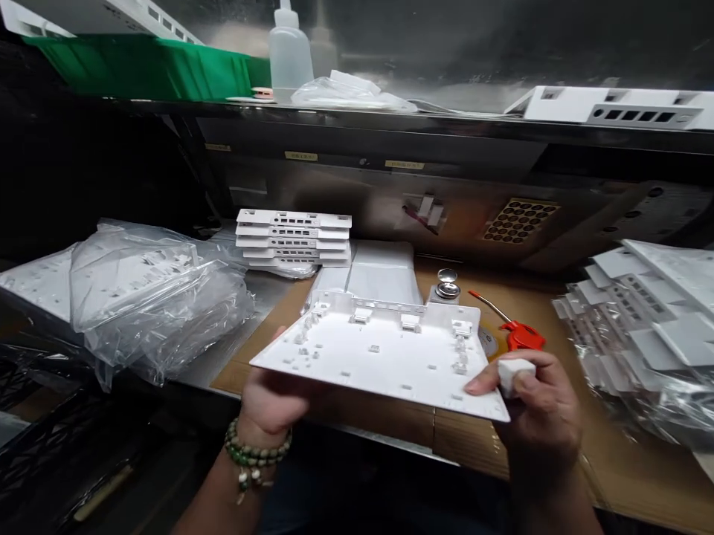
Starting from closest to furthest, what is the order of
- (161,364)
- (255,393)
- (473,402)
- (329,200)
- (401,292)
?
(473,402)
(255,393)
(161,364)
(401,292)
(329,200)

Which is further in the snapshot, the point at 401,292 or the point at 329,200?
the point at 329,200

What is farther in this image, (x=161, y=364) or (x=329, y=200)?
(x=329, y=200)

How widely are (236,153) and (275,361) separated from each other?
0.648m

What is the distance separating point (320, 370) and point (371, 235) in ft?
1.571

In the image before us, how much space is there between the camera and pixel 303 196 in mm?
619

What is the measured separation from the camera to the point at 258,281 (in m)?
0.542

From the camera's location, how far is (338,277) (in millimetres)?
500

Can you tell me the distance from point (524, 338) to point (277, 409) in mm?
432

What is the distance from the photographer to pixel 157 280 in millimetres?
297

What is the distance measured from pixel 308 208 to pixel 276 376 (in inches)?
20.91

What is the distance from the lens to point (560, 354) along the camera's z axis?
16.50 inches

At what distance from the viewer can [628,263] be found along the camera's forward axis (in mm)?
352

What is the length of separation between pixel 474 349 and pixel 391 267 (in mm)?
311

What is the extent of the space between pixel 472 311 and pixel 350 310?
0.528ft

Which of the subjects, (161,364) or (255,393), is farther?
(161,364)

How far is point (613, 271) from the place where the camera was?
0.362 metres

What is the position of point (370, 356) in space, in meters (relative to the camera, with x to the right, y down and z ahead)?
(0.015, 0.124, 0.244)

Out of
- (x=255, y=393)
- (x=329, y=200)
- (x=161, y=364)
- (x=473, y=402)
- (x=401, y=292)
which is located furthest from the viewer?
(x=329, y=200)

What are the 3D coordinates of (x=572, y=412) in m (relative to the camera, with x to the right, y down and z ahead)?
(0.173, 0.154, 0.186)

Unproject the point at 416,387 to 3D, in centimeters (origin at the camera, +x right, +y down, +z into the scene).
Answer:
(5.2, 13.9, 20.2)

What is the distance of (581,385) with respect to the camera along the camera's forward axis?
381 mm

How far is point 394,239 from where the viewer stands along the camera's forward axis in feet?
2.029
